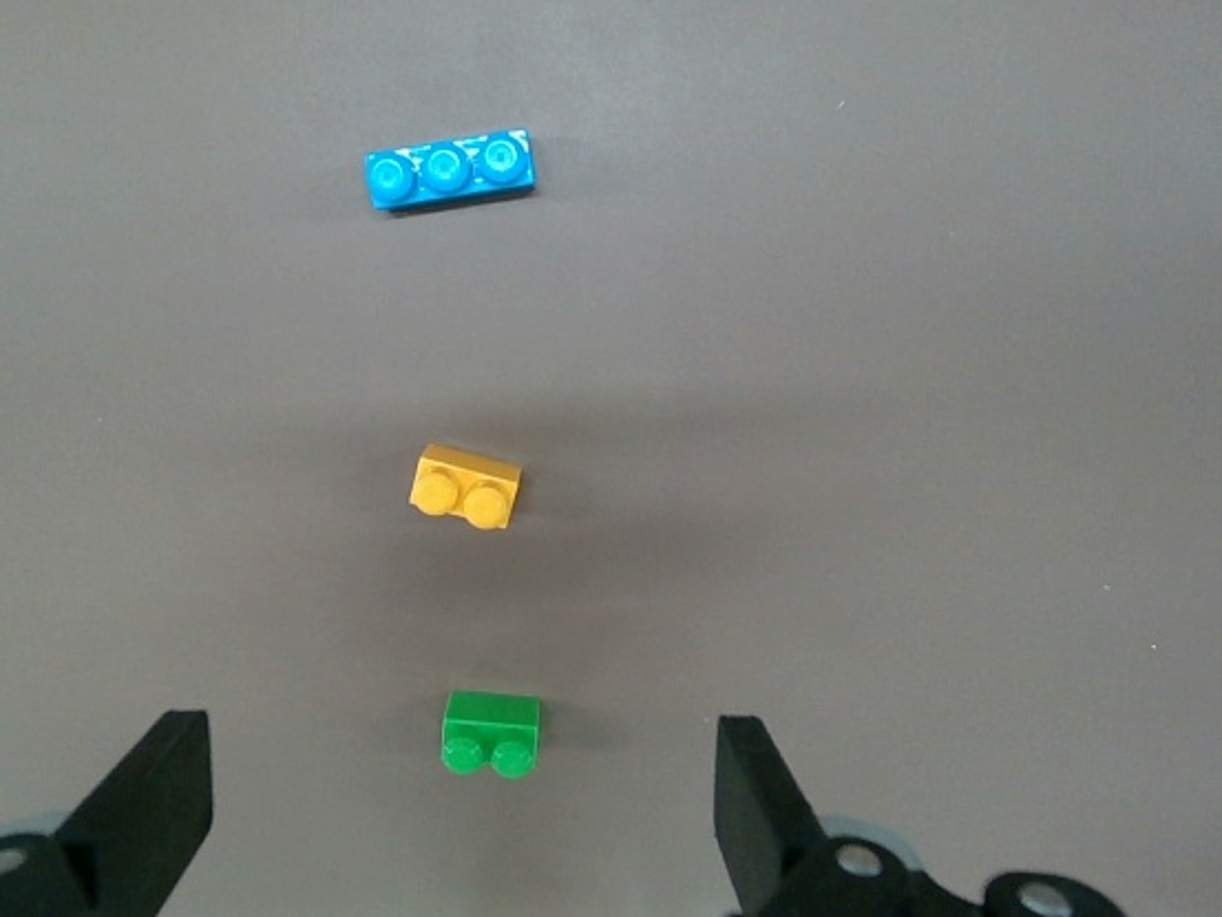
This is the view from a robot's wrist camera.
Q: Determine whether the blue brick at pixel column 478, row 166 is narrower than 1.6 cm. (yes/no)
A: no
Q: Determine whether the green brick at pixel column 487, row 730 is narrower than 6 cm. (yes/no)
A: yes
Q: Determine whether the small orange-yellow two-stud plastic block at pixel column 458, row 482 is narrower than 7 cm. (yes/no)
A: yes
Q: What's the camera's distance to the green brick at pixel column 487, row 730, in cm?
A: The depth is 55.8 cm.
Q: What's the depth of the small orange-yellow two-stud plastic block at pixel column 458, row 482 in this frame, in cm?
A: I'd say 51.8 cm.
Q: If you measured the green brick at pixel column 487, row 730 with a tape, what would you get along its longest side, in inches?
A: About 2.4 in, I think.
